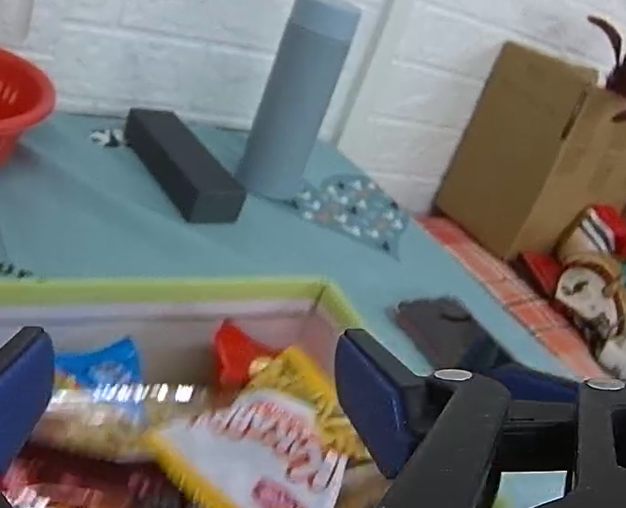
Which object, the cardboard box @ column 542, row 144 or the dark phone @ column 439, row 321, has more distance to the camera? The cardboard box.
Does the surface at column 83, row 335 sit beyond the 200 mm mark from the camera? Yes.
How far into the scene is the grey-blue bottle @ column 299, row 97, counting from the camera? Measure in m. 0.578 m.
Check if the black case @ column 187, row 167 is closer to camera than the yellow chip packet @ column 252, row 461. No.
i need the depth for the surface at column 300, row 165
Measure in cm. 61.6 cm.
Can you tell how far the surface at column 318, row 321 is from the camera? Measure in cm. 35.9 cm.
